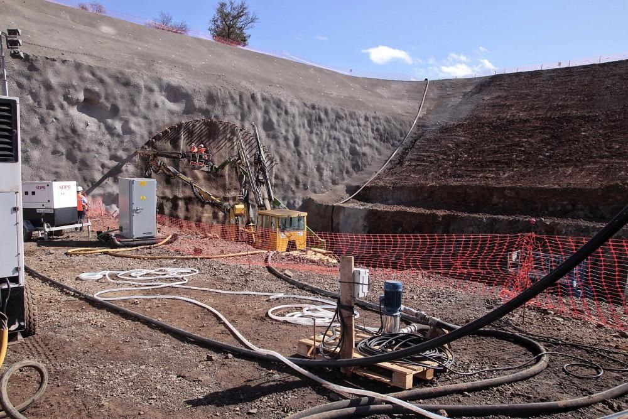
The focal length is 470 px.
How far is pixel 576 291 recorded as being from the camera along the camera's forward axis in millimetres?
10930

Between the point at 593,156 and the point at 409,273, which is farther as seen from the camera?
the point at 593,156

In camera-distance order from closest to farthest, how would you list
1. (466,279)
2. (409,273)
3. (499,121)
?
(409,273)
(466,279)
(499,121)

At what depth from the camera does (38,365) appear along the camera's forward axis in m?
4.59

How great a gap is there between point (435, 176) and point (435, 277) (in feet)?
41.1

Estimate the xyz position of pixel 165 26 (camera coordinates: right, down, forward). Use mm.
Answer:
(-10116, -12490, 32000)

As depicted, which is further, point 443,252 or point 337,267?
point 443,252

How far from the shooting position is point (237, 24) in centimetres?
4981

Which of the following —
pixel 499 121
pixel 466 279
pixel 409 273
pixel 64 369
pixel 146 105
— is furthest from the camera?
pixel 499 121

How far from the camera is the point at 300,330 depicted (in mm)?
6668

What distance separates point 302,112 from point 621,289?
61.7 ft

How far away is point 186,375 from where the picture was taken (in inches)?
198

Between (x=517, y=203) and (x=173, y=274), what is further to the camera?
(x=517, y=203)

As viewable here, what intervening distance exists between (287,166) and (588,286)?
1726cm

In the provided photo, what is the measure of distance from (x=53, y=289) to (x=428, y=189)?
17.8m

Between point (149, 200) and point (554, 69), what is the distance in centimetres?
2681

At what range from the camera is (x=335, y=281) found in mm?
9820

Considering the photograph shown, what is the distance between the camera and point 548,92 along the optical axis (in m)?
27.5

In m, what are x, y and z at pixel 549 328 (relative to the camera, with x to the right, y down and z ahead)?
(3.41, 1.73, 6.80)

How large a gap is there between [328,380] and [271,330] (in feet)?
6.10

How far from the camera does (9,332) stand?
18.5 feet

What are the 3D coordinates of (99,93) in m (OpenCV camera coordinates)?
(-9.00, -4.88, 19.72)

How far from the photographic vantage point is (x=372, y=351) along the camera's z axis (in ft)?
16.1
